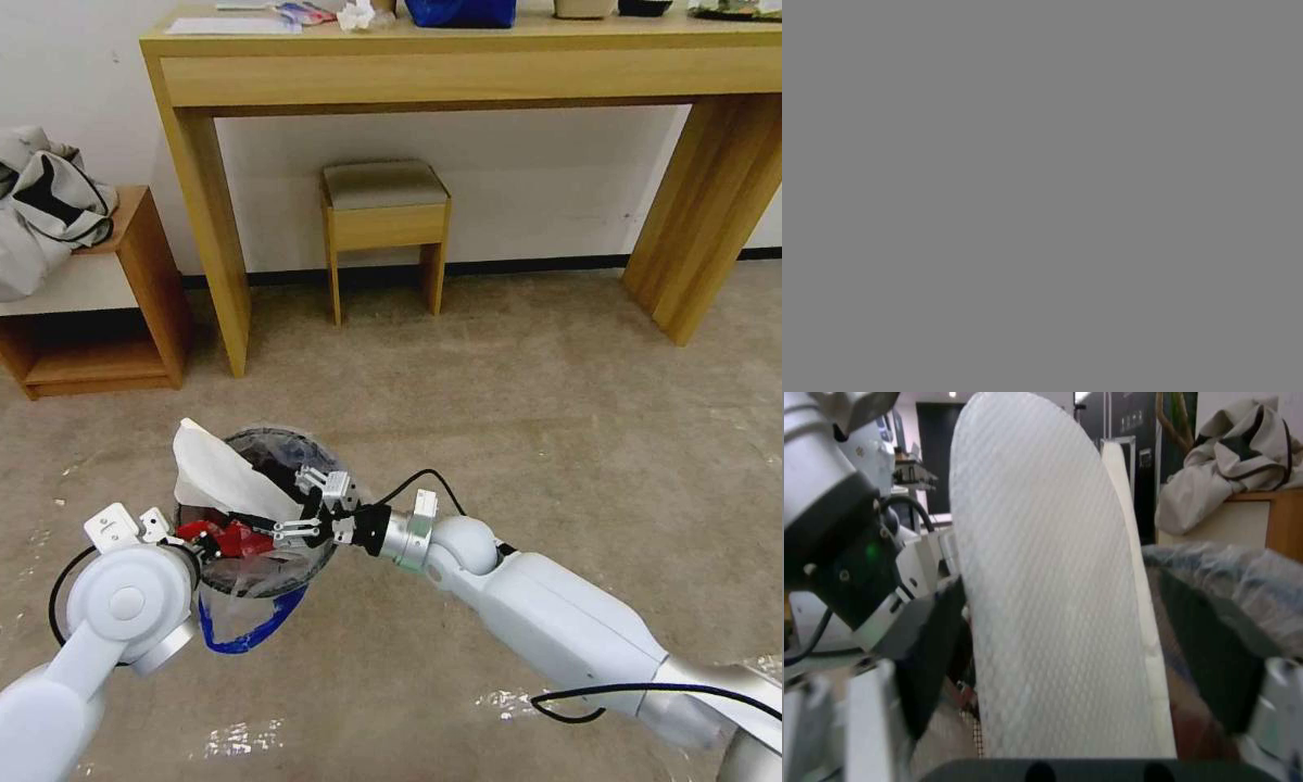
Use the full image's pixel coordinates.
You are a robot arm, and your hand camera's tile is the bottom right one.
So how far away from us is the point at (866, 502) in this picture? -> 150 millimetres
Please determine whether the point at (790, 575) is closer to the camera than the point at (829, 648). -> Yes
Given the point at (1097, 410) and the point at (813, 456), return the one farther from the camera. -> The point at (1097, 410)
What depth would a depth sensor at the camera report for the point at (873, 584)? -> 153 millimetres
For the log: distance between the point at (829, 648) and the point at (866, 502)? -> 1381 millimetres
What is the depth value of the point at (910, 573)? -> 165 millimetres
